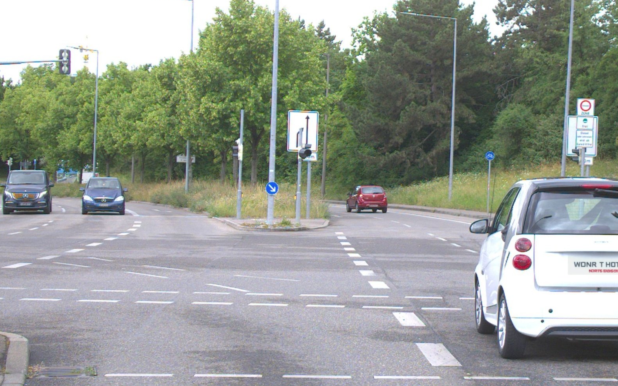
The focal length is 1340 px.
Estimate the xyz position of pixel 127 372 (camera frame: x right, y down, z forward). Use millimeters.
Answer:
(-1419, 1392, 10519)

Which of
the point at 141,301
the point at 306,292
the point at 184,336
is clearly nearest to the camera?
the point at 184,336

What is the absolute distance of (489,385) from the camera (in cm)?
1003

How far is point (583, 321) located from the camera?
10.7m

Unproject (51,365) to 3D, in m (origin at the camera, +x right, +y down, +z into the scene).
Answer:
(-2.04, 1.35, 10.67)

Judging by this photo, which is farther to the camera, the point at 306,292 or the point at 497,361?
the point at 306,292

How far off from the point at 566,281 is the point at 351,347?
2312mm

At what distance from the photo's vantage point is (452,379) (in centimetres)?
1025

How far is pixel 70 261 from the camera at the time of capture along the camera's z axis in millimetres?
25516

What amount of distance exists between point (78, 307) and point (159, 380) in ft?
18.9

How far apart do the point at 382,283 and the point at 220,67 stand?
42.0 m

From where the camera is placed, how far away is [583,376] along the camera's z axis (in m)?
10.5

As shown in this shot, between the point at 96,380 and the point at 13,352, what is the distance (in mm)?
943

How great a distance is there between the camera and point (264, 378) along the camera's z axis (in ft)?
33.4

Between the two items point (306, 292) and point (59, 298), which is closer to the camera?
point (59, 298)

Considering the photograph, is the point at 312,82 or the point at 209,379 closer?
the point at 209,379

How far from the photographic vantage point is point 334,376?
1045cm

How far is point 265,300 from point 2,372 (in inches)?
269

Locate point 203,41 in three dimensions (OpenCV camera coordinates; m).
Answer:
(-5.71, -8.16, 72.85)

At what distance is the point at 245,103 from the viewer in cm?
6097

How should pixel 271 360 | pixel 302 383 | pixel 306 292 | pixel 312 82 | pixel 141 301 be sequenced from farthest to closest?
1. pixel 312 82
2. pixel 306 292
3. pixel 141 301
4. pixel 271 360
5. pixel 302 383

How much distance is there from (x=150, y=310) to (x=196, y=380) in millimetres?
5268

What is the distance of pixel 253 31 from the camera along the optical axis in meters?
63.4
